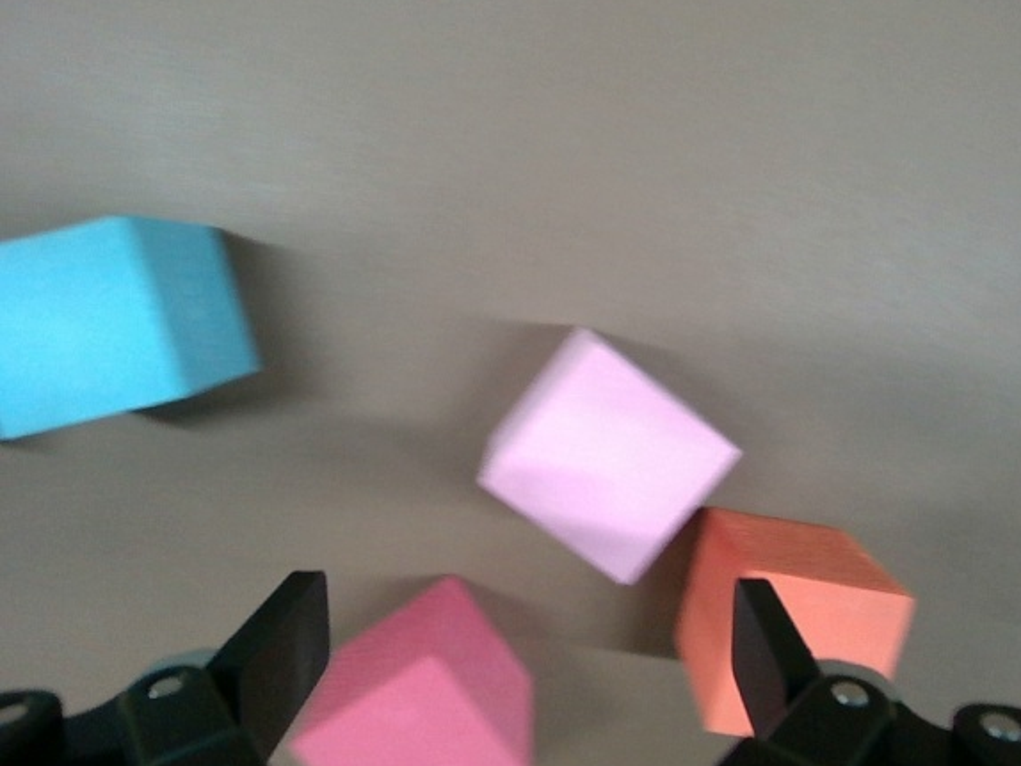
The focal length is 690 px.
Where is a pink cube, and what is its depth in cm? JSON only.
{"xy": [598, 455], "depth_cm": 22.1}
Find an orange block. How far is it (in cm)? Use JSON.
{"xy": [847, 606], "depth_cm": 23.4}
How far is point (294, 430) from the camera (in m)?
0.278
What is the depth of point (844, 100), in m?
0.270
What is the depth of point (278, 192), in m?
0.266
